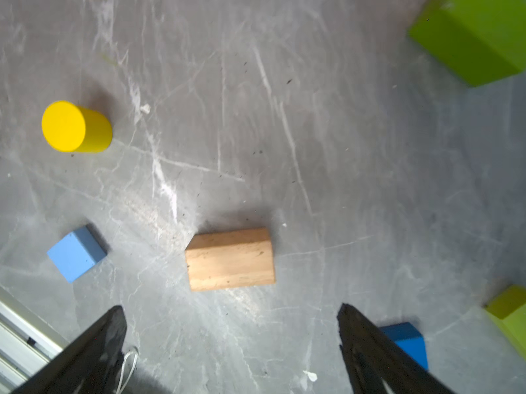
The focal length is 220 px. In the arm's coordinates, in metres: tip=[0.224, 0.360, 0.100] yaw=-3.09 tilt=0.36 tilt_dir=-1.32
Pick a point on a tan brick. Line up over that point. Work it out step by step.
Tan brick: at (229, 259)
Where the gripper would land: (236, 260)
Offset right in the picture ≈ -0.004 m
Offset up in the picture ≈ 0.001 m
Picture right, in the arm's axes = (cos(yaw), sin(yaw)) = (cos(-3.09), sin(-3.09)) = (-0.999, -0.052)
Picture up, in the arm's axes = (-sin(yaw), cos(yaw)) = (0.052, -0.999)
Move = offset right × picture right + offset up × picture up = -0.004 × (-0.999, -0.052) + 0.001 × (0.052, -0.999) = (0.004, -0.001) m
New position = tip + move = (0.224, 0.360) + (0.004, -0.001) = (0.228, 0.359) m
Distance to move = √(0.004² + (-0.001)²) = 0.004 m
Lined up to begin with (within 0.02 m)? 0.004 < 0.02, so yes
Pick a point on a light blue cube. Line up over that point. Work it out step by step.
Light blue cube: at (76, 253)
Where the gripper would land: (236, 260)
Offset right in the picture ≈ -0.124 m
Offset up in the picture ≈ -0.003 m
Picture right, in the arm's axes = (cos(yaw), sin(yaw)) = (cos(-3.09), sin(-3.09)) = (-0.999, -0.052)
Picture up, in the arm's axes = (-sin(yaw), cos(yaw)) = (0.052, -0.999)
Move = offset right × picture right + offset up × picture up = -0.124 × (-0.999, -0.052) + (-0.003) × (0.052, -0.999) = (0.124, 0.009) m
New position = tip + move = (0.224, 0.360) + (0.124, 0.009) = (0.348, 0.369) m
Distance to move = √(0.124² + 0.009²) = 0.124 m
Lined up to begin with (within 0.02 m)? 0.124 ≥ 0.02, so no
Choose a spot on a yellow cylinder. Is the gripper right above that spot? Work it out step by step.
Yellow cylinder: at (74, 125)
Where the gripper would land: (236, 260)
Offset right in the picture ≈ -0.105 m
Offset up in the picture ≈ 0.085 m
Picture right, in the arm's axes = (cos(yaw), sin(yaw)) = (cos(-3.09), sin(-3.09)) = (-0.999, -0.052)
Picture up, in the arm's axes = (-sin(yaw), cos(yaw)) = (0.052, -0.999)
Move = offset right × picture right + offset up × picture up = -0.105 × (-0.999, -0.052) + 0.085 × (0.052, -0.999) = (0.109, -0.079) m
New position = tip + move = (0.224, 0.360) + (0.109, -0.079) = (0.333, 0.281) m
Distance to move = √(0.109² + (-0.079)²) = 0.135 m
Lined up (within 0.02 m)? 0.135 ≥ 0.02, so no
